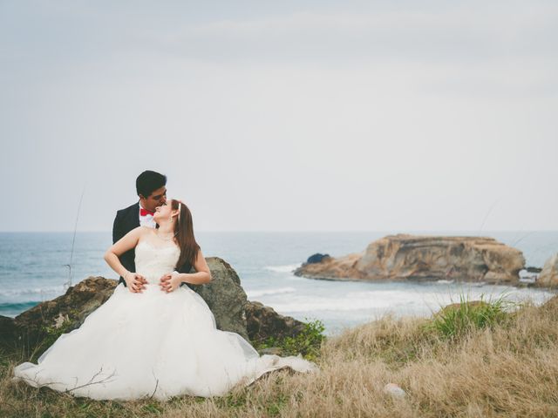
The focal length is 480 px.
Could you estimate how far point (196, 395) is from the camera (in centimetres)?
479

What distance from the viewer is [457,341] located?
704cm

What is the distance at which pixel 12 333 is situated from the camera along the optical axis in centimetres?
707

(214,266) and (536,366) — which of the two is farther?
(214,266)

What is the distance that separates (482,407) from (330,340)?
435 cm

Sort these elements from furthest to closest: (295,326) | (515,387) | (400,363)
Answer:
(295,326), (400,363), (515,387)

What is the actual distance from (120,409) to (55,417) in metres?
0.57

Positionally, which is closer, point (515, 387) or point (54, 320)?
point (515, 387)

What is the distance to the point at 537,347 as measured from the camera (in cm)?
596

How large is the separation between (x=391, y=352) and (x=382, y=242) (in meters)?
39.3

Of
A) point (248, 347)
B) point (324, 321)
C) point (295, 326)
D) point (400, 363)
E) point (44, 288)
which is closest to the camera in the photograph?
point (248, 347)

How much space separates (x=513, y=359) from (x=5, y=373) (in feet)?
18.6

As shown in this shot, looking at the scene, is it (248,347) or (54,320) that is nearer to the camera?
(248,347)

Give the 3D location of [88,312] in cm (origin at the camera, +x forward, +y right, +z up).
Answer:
(679, -272, -147)

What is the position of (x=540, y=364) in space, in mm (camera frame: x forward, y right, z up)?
(4957, 2731, -1622)

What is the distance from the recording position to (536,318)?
282 inches

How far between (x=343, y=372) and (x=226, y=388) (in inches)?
50.9

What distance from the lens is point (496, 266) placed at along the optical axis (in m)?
40.1

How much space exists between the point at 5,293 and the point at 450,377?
40.5 meters

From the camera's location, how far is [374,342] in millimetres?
8109

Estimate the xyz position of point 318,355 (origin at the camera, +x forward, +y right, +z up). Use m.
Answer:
(7.62, 0.64, -2.35)

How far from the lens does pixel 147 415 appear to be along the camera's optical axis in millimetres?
4273

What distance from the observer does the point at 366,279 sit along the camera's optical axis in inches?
1784
